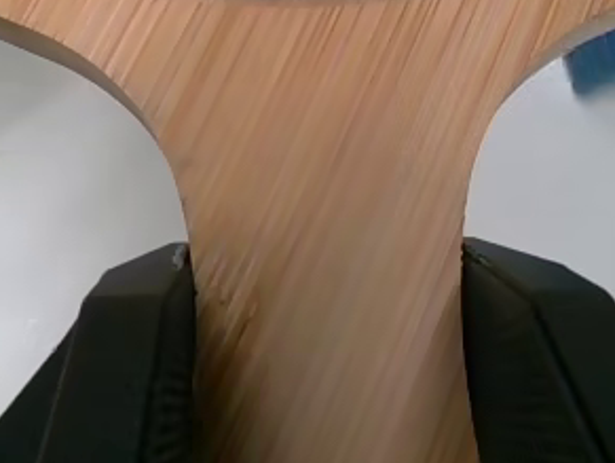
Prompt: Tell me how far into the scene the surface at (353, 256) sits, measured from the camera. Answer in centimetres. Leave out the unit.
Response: 9.4

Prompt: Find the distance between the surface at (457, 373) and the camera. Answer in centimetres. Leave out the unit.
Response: 9.3

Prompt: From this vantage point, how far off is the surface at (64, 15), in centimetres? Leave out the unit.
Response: 10.2

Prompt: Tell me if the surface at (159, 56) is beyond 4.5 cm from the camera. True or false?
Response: true

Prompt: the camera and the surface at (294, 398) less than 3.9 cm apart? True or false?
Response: false

